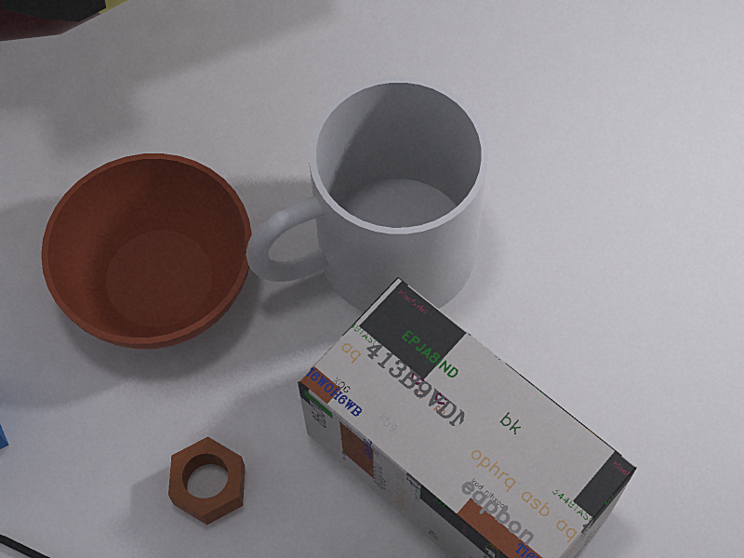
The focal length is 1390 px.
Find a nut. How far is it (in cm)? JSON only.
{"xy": [199, 458], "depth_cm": 63.7}
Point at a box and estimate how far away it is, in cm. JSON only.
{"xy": [458, 436], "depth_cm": 57.4}
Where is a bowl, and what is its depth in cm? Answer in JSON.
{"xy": [147, 250], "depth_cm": 68.8}
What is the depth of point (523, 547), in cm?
55.5
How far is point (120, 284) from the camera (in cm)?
68.0
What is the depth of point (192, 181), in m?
0.675
